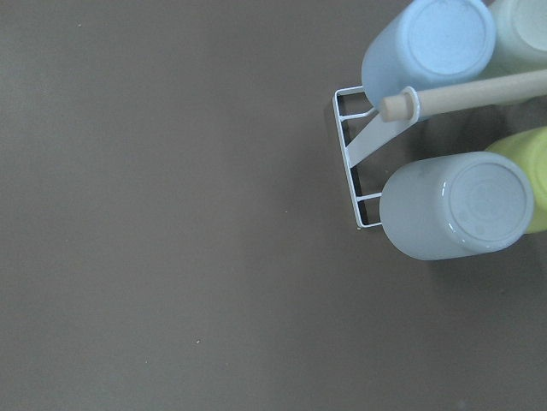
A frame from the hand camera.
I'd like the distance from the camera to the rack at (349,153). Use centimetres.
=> 37 cm.
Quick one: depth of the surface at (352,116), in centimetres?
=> 39 cm.
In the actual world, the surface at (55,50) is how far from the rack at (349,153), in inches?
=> 12 in.
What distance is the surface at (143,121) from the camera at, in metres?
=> 0.39 m.
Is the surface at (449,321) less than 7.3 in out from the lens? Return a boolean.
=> False
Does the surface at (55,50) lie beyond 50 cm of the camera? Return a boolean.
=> False
